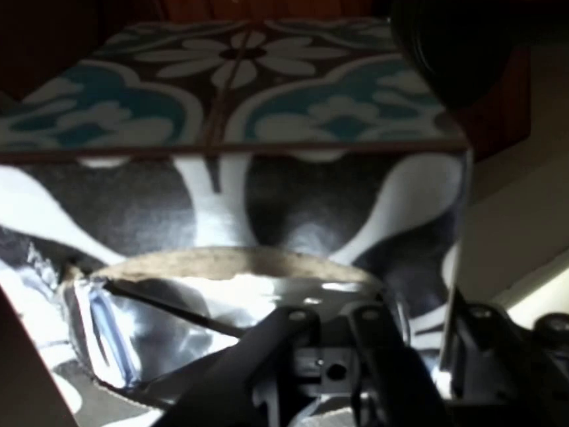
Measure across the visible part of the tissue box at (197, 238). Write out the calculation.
Real size ~ 12.1 cm
Opposite edges: (29, 334), (438, 102)
Size in pixels = sqrt((438 - 29)**2 + (334 - 102)**2) = 470 px
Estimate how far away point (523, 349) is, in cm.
10.3
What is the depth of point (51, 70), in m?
0.77
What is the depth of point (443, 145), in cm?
10.1
